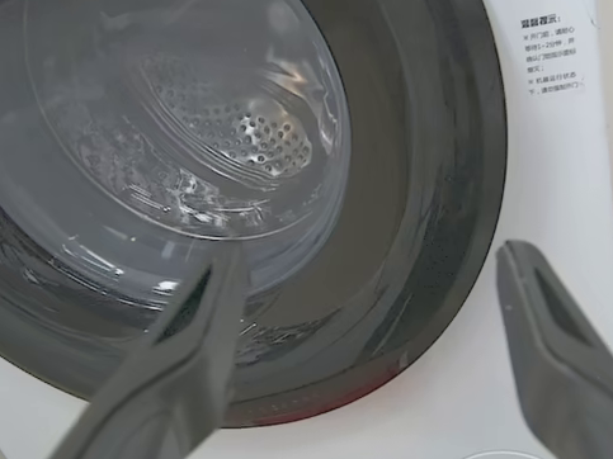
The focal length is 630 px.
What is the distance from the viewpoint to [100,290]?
48.3 centimetres

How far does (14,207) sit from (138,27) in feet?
0.581

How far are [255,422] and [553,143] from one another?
11.47 inches

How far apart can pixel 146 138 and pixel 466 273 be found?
0.775 feet

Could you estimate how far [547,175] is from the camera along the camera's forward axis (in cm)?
35.5

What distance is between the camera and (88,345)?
0.488m

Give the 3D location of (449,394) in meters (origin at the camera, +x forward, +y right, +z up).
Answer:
(0.455, 0.105, -0.120)

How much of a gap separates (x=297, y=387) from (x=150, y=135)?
20.0 cm

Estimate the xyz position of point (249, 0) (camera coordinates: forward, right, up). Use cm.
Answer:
(35.5, -3.4, 13.4)

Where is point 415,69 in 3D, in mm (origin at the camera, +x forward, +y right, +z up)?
(303, 55, 80)

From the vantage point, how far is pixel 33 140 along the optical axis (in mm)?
455

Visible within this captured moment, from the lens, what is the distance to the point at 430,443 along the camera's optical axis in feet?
1.589

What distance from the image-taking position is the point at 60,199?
475 mm

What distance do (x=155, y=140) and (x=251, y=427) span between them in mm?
242

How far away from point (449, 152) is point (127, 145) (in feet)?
0.778

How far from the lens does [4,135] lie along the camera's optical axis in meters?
0.453

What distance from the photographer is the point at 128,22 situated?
1.273 feet

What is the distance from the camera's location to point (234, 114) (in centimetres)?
41.0
